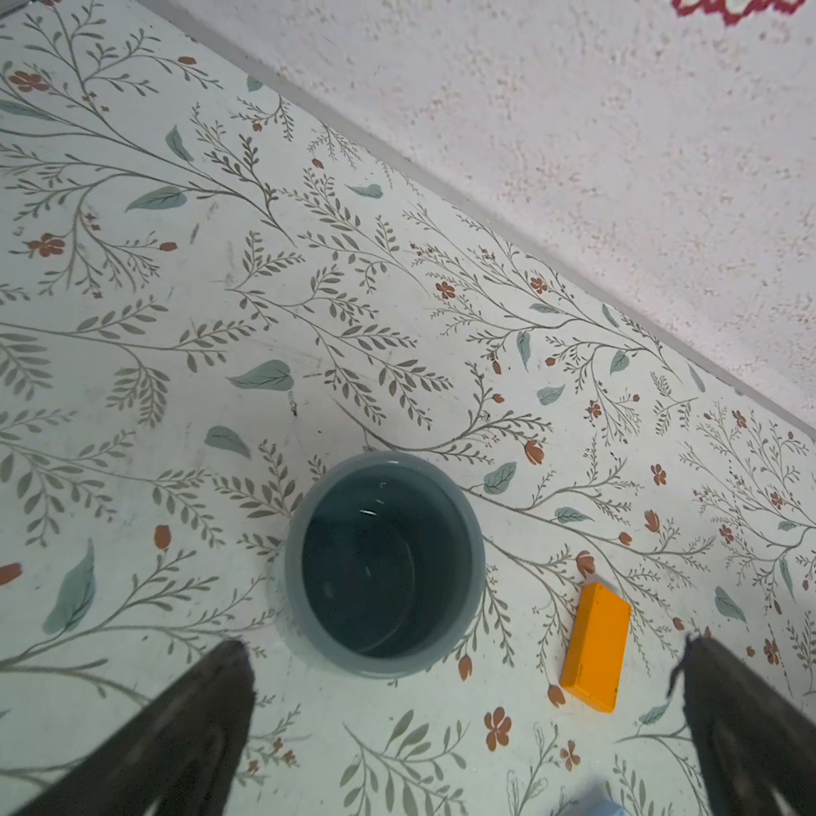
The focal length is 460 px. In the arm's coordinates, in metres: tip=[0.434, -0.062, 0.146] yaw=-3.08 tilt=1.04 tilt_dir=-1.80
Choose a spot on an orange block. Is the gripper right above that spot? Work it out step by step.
Orange block: pixel (595, 658)
Where the gripper would land: (371, 671)
Offset right in the image ~ 0.143 m
Offset up in the image ~ 0.004 m
Image right, in the arm's axes = (cos(yaw), sin(yaw)) = (cos(-3.08), sin(-3.08)) = (-0.998, -0.062)
Image up, in the arm's axes = (-sin(yaw), cos(yaw)) = (0.062, -0.998)
Move = offset right * image right + offset up * image up = 0.143 * (-0.998, -0.062) + 0.004 * (0.062, -0.998) = (-0.142, -0.013) m
Target = tip + move = (0.434, -0.062) + (-0.142, -0.013) = (0.292, -0.075) m
Distance to move = sqrt((-0.142)**2 + (-0.013)**2) = 0.143 m
Lined up (within 0.02 m)? 0.143 >= 0.02, so no
